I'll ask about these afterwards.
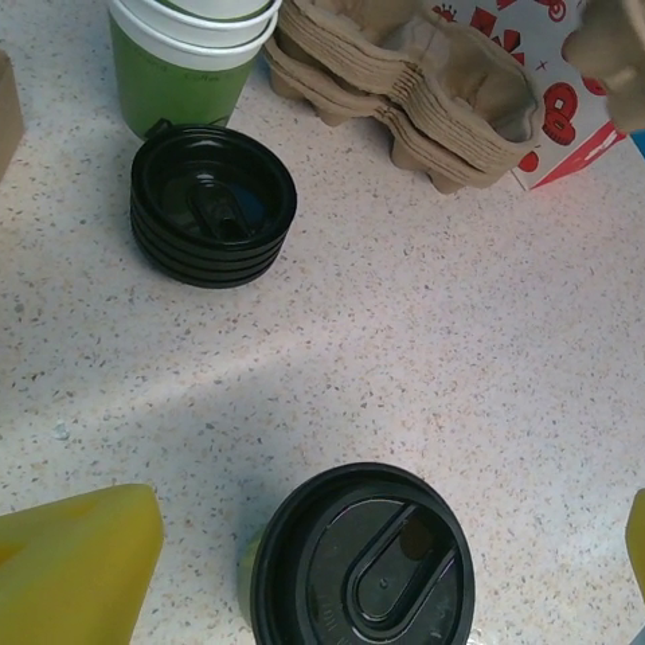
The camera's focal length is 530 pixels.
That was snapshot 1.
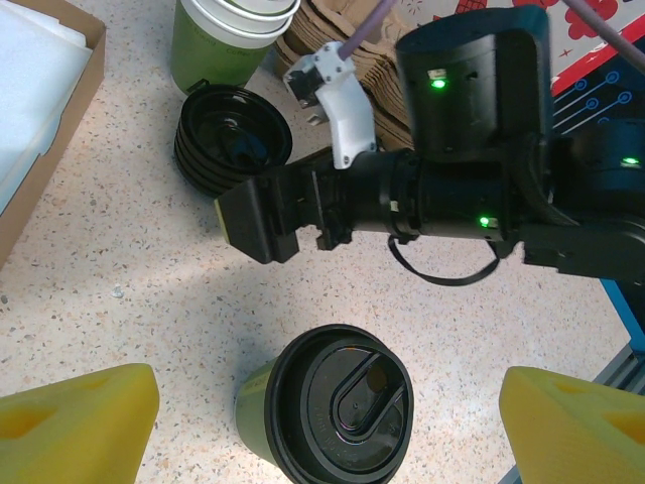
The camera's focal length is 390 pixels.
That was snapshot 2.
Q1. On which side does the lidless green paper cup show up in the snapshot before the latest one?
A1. left

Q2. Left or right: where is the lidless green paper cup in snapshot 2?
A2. left

